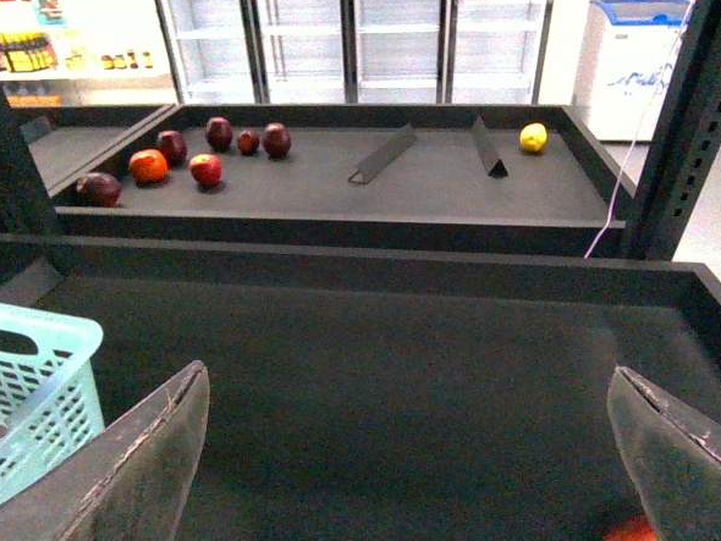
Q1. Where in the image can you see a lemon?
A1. x=535, y=137

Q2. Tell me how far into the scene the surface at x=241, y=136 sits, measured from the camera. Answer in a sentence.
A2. Seen from the camera, the surface at x=241, y=136 lies at a depth of 51 inches.

